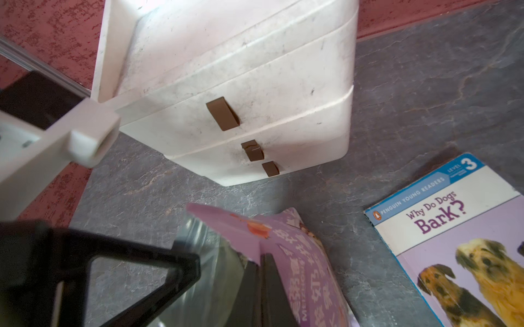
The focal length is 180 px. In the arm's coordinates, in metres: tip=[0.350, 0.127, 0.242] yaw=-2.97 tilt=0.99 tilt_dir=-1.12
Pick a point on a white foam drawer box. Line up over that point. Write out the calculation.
White foam drawer box: at (224, 81)
Where the gripper would land: (316, 262)
Gap right in the picture ≈ -0.033 m
Gap up in the picture ≈ 0.133 m
Picture right, in the arm's axes = (cos(yaw), sin(yaw)) = (cos(-2.97), sin(-2.97)) = (-0.985, -0.171)
Picture up, in the arm's axes = (-sin(yaw), cos(yaw)) = (0.171, -0.985)
Move = gap right × picture right + gap up × picture up = -0.033 × (-0.985, -0.171) + 0.133 × (0.171, -0.985) = (0.055, -0.125) m
New position = tip + move = (0.350, 0.127) + (0.055, -0.125) = (0.405, 0.002) m
Length of the move = √(0.055² + (-0.125)²) = 0.137 m
Already lined up (within 0.02 m)? 0.137 ≥ 0.02, so no
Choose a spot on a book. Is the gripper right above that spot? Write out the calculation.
Book: at (448, 224)
Where the gripper would land: (316, 262)
Gap right in the picture ≈ 0.171 m
Gap up in the picture ≈ 0.043 m
Picture right, in the arm's axes = (cos(yaw), sin(yaw)) = (cos(-2.97), sin(-2.97)) = (-0.985, -0.171)
Picture up, in the arm's axes = (-sin(yaw), cos(yaw)) = (0.171, -0.985)
Move = gap right × picture right + gap up × picture up = 0.171 × (-0.985, -0.171) + 0.043 × (0.171, -0.985) = (-0.161, -0.072) m
New position = tip + move = (0.350, 0.127) + (-0.161, -0.072) = (0.189, 0.055) m
Length of the move = √((-0.161)² + (-0.072)²) = 0.176 m
Lined up (within 0.02 m)? 0.176 ≥ 0.02, so no
